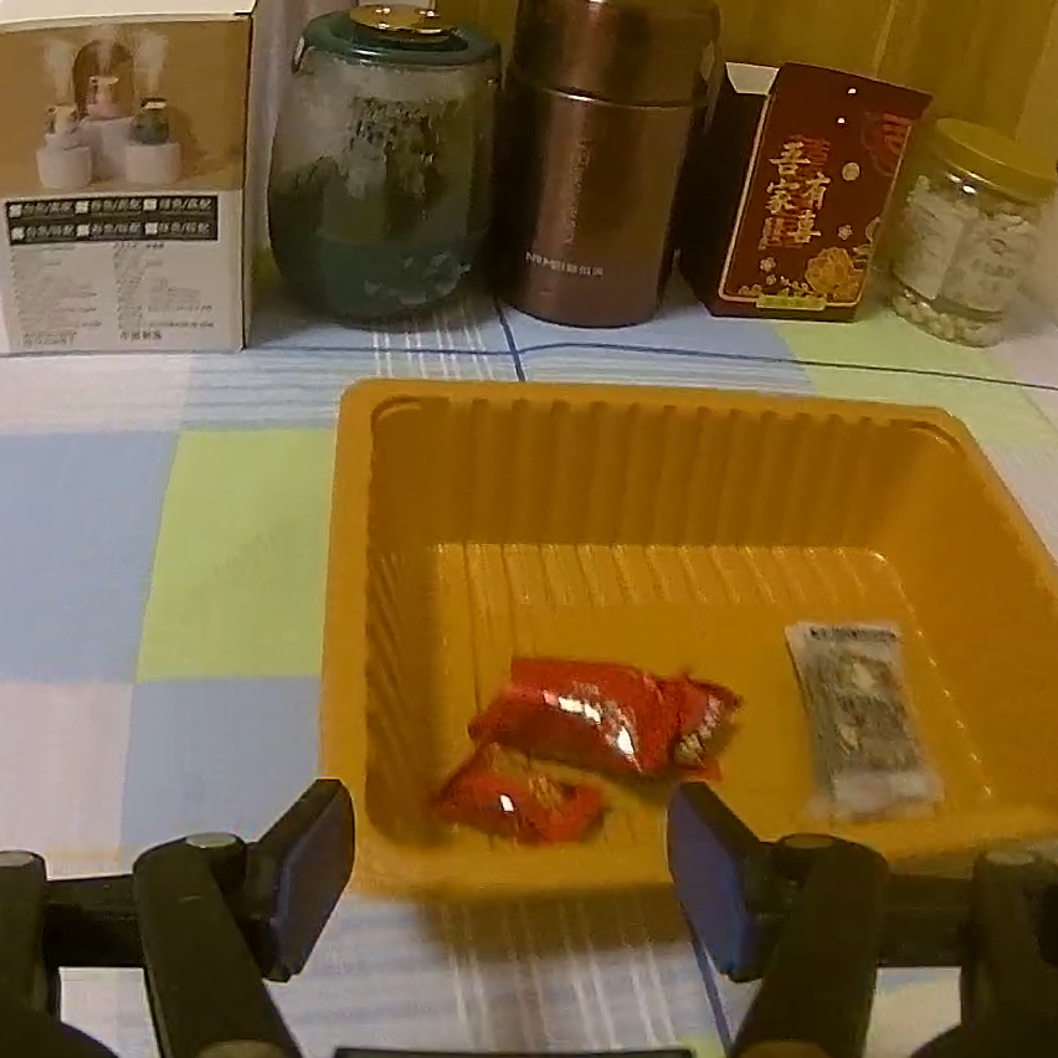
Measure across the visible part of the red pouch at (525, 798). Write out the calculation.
Physical span: about 4.8 cm
Edges: (449, 777), (596, 819)
Span in the image = sqrt((596 - 449)^2 + (819 - 777)^2) = 153 px
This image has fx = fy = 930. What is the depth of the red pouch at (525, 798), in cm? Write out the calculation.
Depth = focal length * physical span / span in the image = 930 * 4.8 / 153 = 29.2 cm
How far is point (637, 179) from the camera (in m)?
0.468
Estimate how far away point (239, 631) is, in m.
0.334
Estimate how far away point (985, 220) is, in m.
0.523
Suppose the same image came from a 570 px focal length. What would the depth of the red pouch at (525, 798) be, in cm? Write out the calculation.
Depth = focal length * physical span / span in the image = 570 * 4.8 / 153 = 17.9 cm
